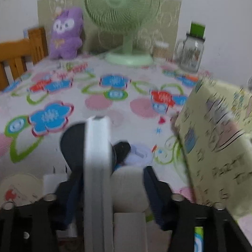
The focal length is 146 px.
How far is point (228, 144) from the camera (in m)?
0.092
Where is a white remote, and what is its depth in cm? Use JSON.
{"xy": [97, 183], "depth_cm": 10.2}
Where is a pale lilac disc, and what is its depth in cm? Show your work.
Pixel: (139, 155)
Edges: (128, 154), (152, 156)
Apparent size = sqrt((152 - 128)**2 + (156 - 154)**2) = 24 px
Actual size ~ 3.0 cm
Depth = focal length * actual size / apparent size = 146 * 3.0 / 24 = 18.2 cm
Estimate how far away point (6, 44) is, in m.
0.462
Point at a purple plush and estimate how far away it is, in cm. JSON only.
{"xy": [66, 34], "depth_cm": 41.4}
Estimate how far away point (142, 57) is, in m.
0.440
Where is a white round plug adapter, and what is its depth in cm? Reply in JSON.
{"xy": [130, 198], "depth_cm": 12.8}
